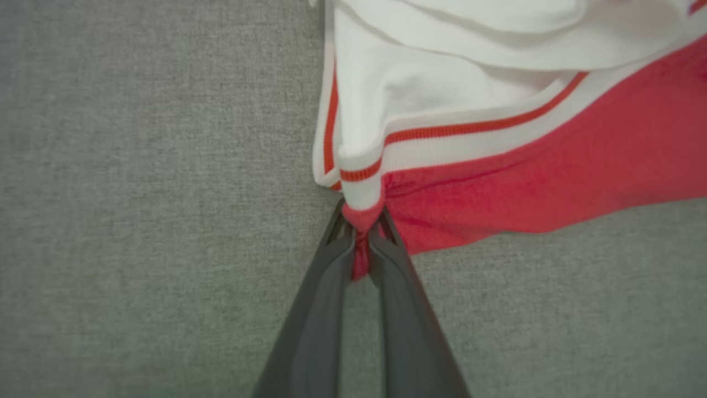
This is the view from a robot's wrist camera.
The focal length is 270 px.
Question: distance from camera to the spot at pixel (528, 143)?
Answer: That's 98 mm.

Question: From where this photo was taken, how far away is the spot at pixel (645, 96)?
Answer: I'd estimate 106 mm.

Question: Find the distance between the spot at pixel (256, 19) and the camera.
Answer: The camera is 104 mm from the spot at pixel (256, 19).

